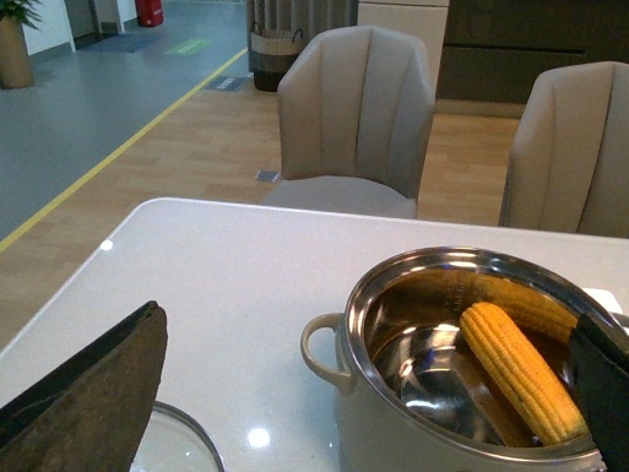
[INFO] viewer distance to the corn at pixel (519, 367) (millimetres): 433
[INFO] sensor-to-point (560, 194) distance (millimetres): 1207
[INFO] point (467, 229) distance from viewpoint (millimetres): 817
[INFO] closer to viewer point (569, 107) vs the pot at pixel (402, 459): pot at pixel (402, 459)
